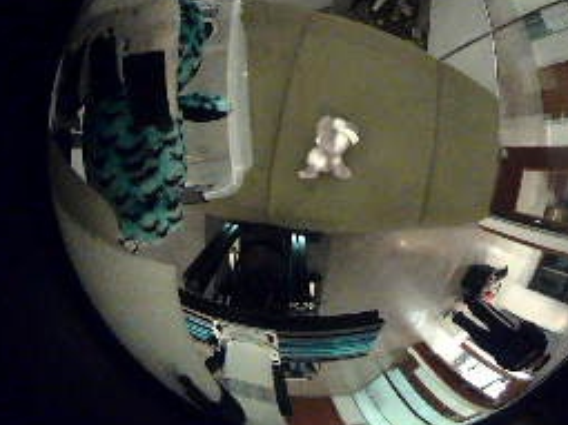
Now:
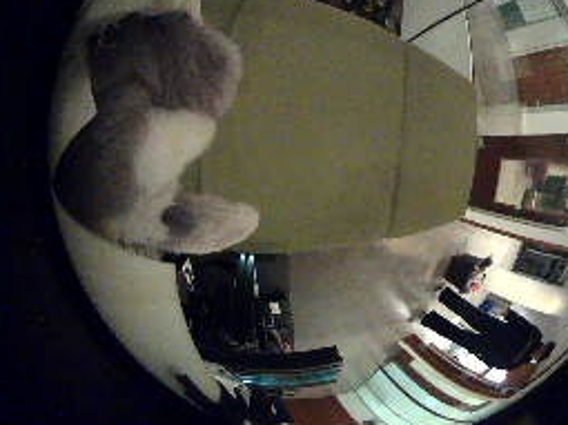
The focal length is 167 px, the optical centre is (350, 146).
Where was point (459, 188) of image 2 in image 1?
[482, 191]
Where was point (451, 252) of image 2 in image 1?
[469, 261]
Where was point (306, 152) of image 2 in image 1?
[362, 149]
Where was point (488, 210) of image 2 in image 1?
[509, 219]
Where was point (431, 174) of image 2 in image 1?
[457, 176]
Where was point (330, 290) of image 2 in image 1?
[354, 285]
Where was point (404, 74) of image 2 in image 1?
[437, 89]
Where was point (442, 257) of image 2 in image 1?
[460, 264]
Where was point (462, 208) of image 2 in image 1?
[485, 211]
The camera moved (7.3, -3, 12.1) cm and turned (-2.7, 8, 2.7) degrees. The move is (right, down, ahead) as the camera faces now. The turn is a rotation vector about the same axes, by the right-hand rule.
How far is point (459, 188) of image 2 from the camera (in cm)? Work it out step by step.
In image 1: (482, 191)
Lens distortion: too large to triangulate
Depth ≈ 72.1 cm
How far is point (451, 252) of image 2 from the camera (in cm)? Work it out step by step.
In image 1: (469, 261)
Lens distortion: too large to triangulate
Depth ≈ 154.6 cm
